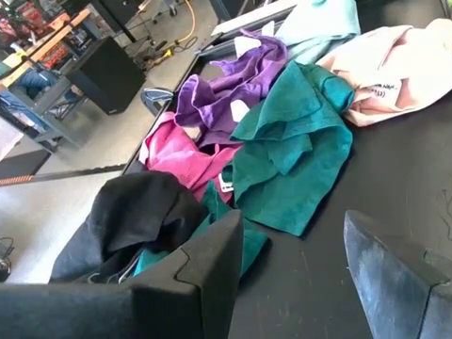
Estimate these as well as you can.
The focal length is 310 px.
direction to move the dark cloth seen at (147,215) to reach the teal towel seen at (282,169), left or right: right
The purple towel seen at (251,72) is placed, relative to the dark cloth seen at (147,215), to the right in this shot.
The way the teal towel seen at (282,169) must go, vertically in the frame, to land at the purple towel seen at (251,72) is up.
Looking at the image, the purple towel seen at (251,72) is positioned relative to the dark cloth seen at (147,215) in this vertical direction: up.
